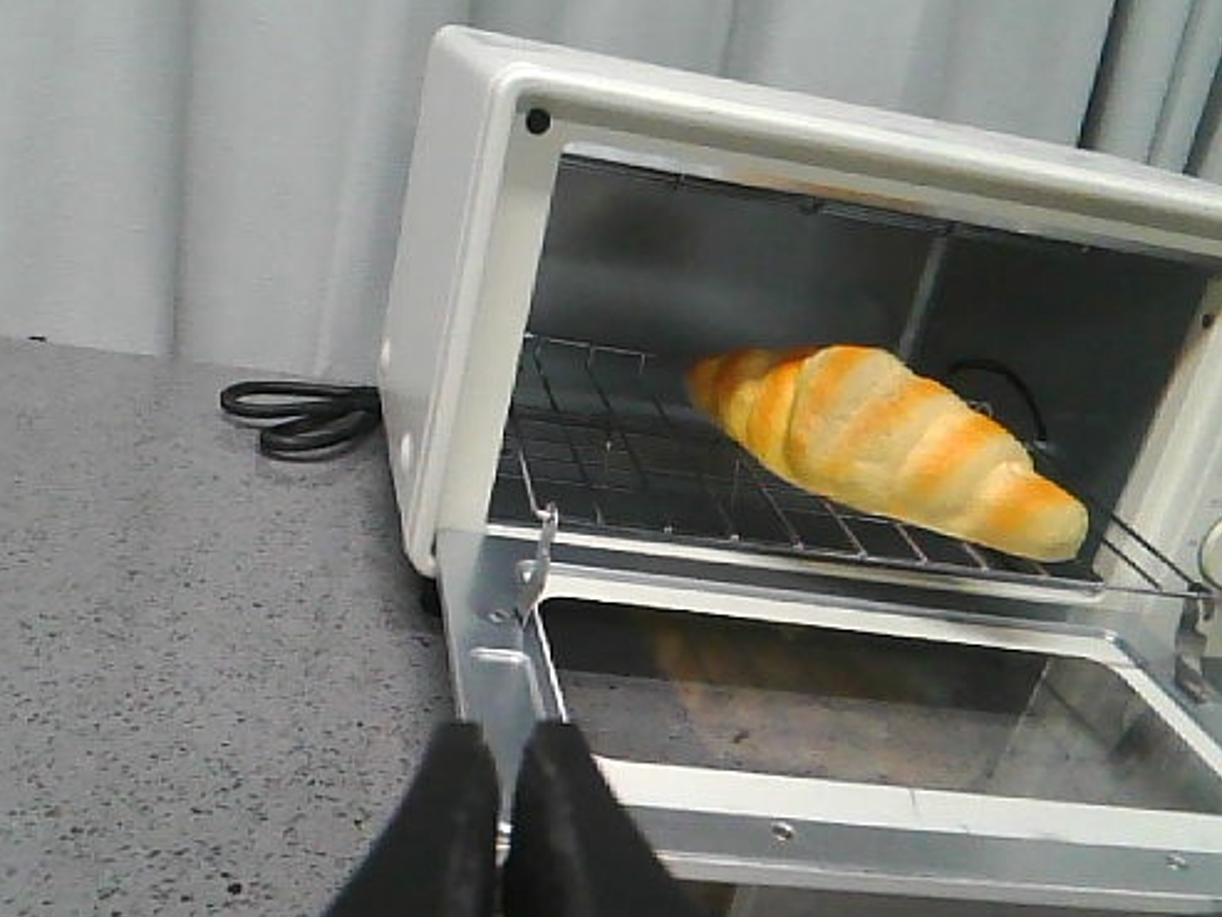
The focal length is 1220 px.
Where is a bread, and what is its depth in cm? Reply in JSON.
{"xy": [839, 420], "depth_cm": 43.5}
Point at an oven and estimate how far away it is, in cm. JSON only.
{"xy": [898, 737], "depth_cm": 44.4}
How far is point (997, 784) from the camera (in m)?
0.428
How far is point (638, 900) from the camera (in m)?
0.081
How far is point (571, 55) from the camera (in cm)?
51.1
